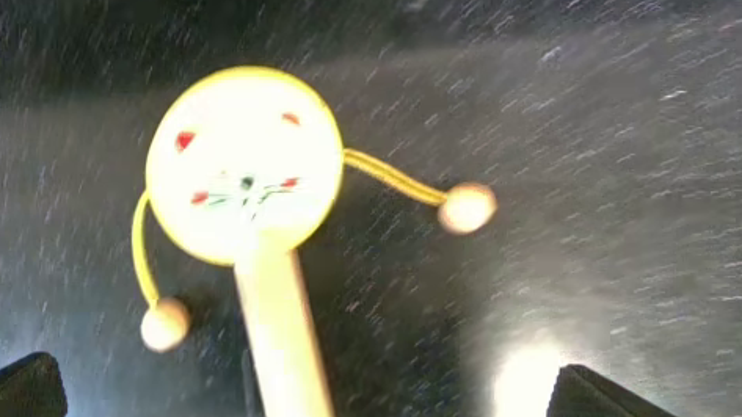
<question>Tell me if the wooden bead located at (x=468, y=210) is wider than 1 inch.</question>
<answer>no</answer>
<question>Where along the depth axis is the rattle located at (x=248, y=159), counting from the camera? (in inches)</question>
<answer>5</answer>
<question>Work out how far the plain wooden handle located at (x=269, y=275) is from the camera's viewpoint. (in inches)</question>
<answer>5</answer>
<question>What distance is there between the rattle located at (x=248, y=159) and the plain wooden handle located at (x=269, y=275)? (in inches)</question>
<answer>1</answer>
